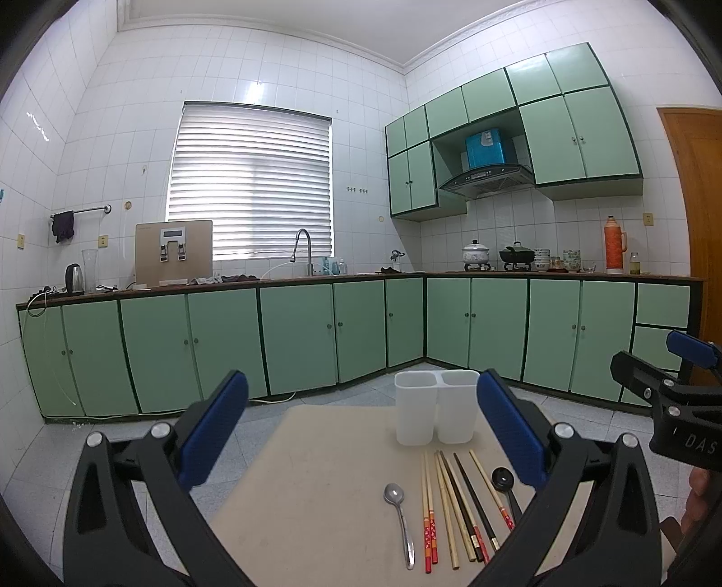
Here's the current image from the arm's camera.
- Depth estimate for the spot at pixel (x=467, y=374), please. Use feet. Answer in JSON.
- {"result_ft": 1.6}
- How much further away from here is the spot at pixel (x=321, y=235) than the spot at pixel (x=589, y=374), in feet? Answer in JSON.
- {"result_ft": 3.9}
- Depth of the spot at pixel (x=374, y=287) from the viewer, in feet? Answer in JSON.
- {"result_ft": 6.7}
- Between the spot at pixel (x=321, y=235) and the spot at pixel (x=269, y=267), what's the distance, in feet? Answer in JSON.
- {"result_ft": 1.8}
